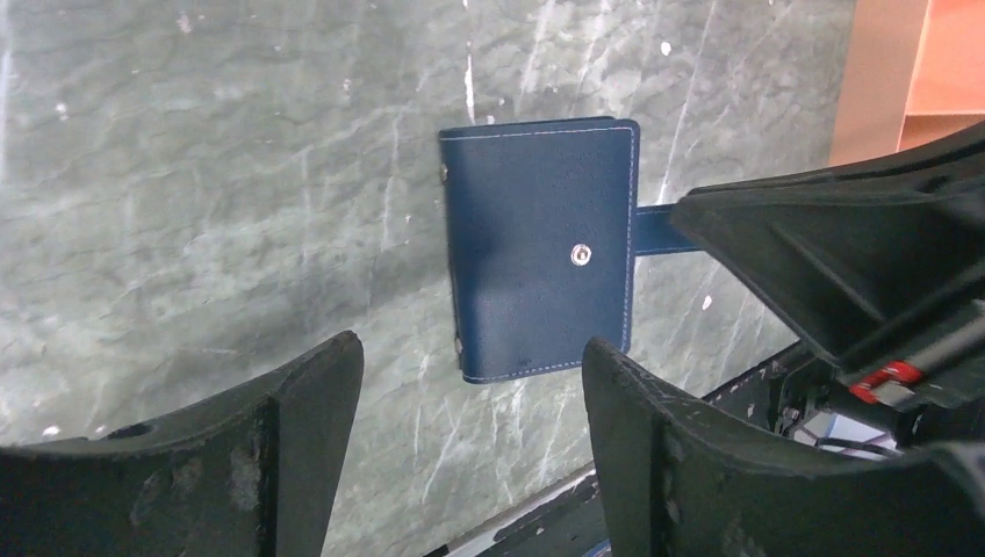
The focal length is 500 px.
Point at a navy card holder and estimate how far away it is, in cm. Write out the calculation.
Location: (552, 231)
Opposite edges: (450, 257), (682, 236)
Size in the image = √((682 - 450)² + (257 - 236)²) = 233 px
Real size ≈ 9.7 cm
Distance = focal length × real size / size in the image = 500 × 9.7 / 233 = 20.8 cm
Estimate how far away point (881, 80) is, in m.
0.34
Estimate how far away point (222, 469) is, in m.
0.07
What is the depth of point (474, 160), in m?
0.18
